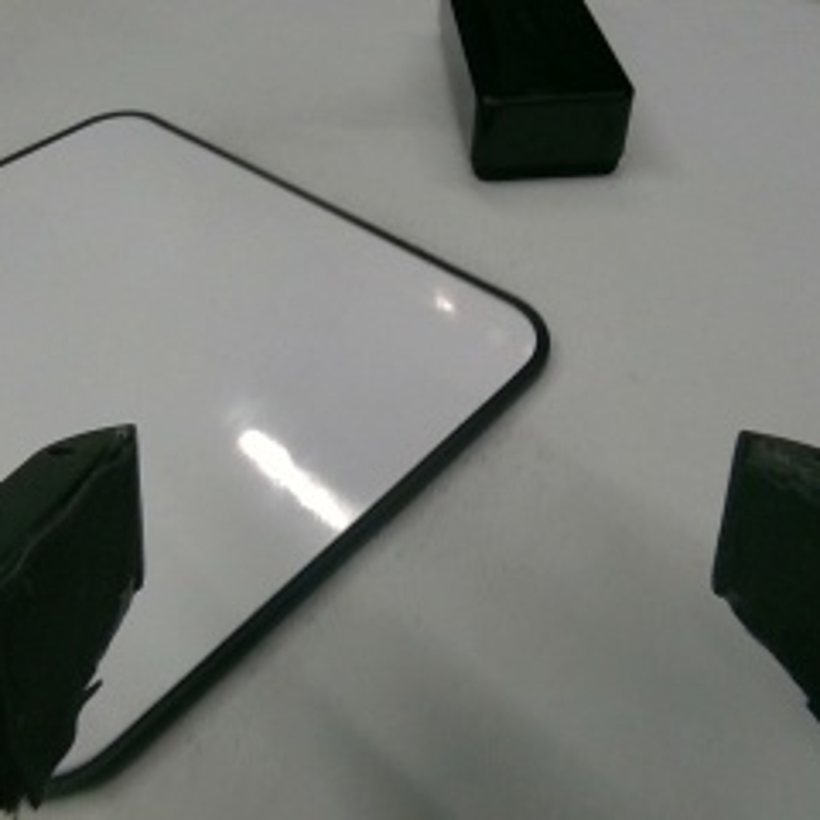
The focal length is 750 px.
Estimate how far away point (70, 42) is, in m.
0.349
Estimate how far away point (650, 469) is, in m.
0.164
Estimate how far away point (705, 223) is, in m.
0.221
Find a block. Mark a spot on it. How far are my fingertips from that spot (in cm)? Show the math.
Where the fingertips would meet: at (412, 453), depth ≈ 11.2 cm
Block: at (538, 76), depth ≈ 23.3 cm
Forward = object depth - fingertip depth = 23.3 - 11.2 = 12.1 cm
Right of the fingertips ≈ 4.9 cm
Down from the fingertips ≈ -11.1 cm
Distance = √(forward² + right² + down²) = √(12.1² + 4.9² + (-11.1)²) = 17.1 cm
